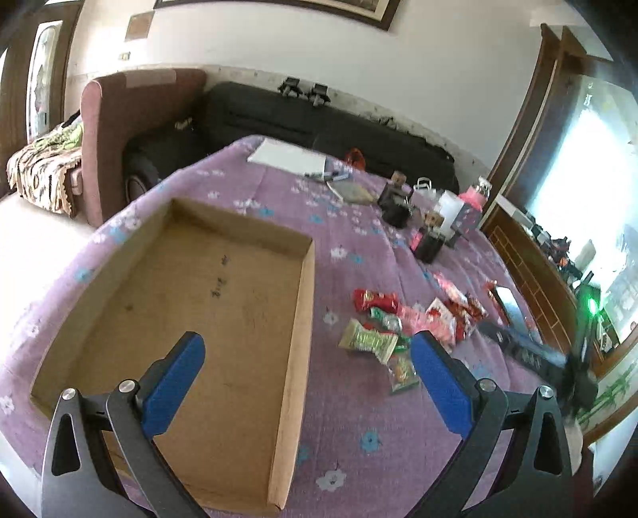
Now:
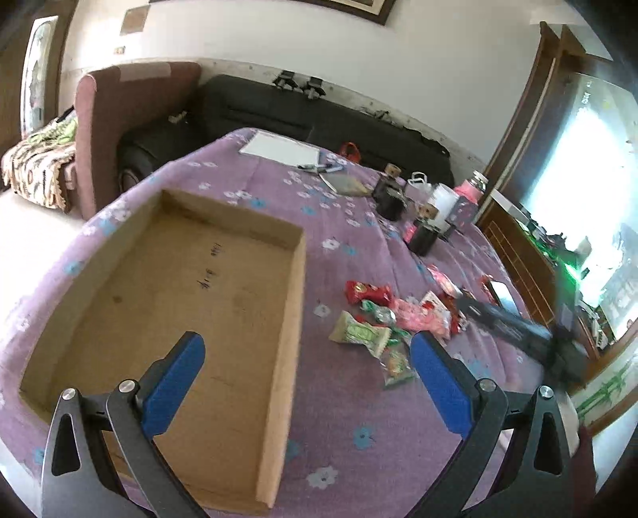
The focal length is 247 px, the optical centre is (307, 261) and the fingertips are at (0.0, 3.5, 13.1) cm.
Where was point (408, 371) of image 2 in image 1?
[414, 377]
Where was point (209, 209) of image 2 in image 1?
[217, 218]
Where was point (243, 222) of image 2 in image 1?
[252, 230]
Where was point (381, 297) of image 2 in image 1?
[389, 305]
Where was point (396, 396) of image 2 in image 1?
[402, 401]
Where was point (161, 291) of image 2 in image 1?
[172, 300]
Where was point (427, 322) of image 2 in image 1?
[433, 328]
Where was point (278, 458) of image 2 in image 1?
[288, 460]
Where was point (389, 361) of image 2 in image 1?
[396, 367]
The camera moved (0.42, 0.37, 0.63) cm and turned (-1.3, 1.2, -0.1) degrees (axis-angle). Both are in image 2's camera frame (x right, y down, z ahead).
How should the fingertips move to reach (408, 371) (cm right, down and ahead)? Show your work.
Match in image 1: (414, 377)
Lens distortion: too large to triangulate
Depth by eye ≈ 24.2 cm
Right of the camera ≈ 11.5 cm
Down from the camera ≈ 12.5 cm
From the fingertips = (right, down, depth) − fingertips = (11.5, 12.5, 24.2) − (0.0, 3.5, 13.1) = (11.5, 9.0, 11.1) cm
Between the fingers? no
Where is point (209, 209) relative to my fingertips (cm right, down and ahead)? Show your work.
Match in image 1: (217, 218)
Lens distortion: small
Without the rotation = (217, 218) rotated by (1.3, -1.2, 0.1) degrees = (211, 212)
Disparity in y = 212 − 209 = 3 px, too small to triangulate
Depth by eye ≈ 29.5 cm
Right of the camera ≈ -12.7 cm
Down from the camera ≈ -6.7 cm
From the fingertips = (right, down, depth) − fingertips = (-12.7, -6.7, 29.5) − (0.0, 3.5, 13.1) = (-12.7, -10.2, 16.4) cm
Between the fingers? no
